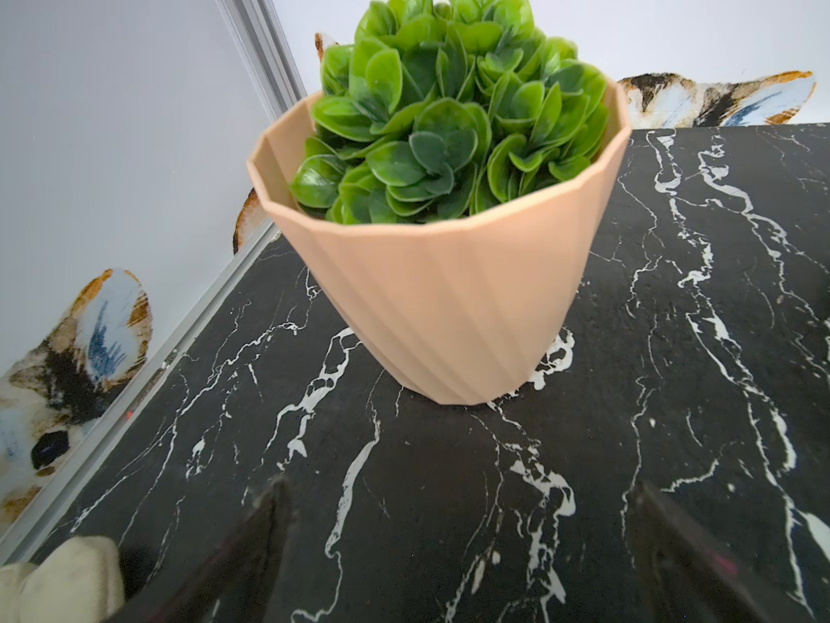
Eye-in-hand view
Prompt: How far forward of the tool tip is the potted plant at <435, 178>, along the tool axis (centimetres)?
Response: 6.4 centimetres

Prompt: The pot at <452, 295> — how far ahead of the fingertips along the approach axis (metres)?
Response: 0.033 metres

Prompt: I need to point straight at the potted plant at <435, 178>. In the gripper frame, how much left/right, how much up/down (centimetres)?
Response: left 0.9 centimetres, then up 7.0 centimetres

